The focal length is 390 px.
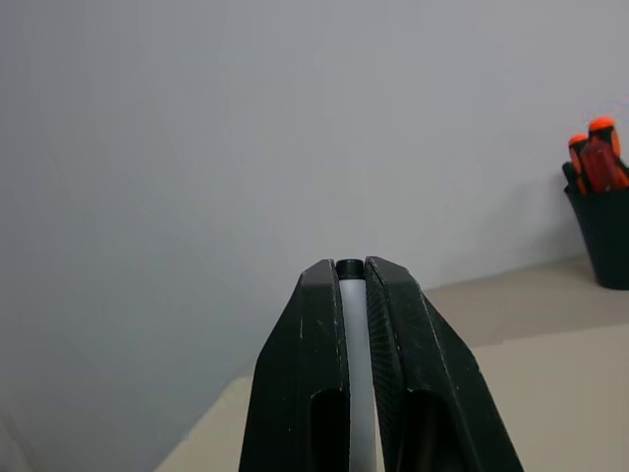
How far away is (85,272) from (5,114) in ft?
1.201

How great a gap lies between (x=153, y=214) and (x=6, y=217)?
37.9 centimetres

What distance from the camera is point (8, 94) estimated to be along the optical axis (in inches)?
31.02

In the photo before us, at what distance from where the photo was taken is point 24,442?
0.867 metres

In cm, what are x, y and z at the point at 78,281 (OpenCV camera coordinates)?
(-52.6, 9.8, 85.5)

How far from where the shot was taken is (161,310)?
2.672ft

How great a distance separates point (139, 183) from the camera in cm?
76.4

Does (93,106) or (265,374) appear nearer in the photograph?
(265,374)

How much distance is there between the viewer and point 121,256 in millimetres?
803

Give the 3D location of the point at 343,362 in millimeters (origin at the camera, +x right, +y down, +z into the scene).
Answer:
(5, 20, 63)

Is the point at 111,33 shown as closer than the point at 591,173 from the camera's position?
No

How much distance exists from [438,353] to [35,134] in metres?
0.970

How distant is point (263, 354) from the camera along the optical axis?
6.6 centimetres

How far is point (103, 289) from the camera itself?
33.01 inches

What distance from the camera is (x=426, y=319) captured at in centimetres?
6.9

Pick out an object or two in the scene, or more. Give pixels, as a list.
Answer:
- white marker (361, 394)

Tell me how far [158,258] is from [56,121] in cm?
34.8

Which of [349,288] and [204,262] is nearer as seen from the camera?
[349,288]
